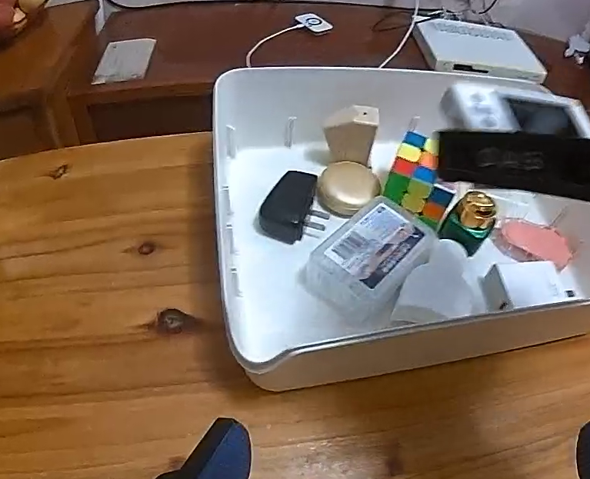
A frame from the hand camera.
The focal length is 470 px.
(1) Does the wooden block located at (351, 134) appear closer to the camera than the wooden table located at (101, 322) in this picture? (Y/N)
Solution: N
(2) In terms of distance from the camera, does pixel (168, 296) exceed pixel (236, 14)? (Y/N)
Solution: N
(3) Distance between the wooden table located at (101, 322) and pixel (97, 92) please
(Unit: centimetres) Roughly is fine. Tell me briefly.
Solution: Somewhere around 78 centimetres.
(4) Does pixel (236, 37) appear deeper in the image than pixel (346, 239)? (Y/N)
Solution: Y
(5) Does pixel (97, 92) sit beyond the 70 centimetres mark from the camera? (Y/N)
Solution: Y
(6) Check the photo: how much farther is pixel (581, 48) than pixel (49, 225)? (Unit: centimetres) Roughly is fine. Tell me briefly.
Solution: It's 85 centimetres deeper.
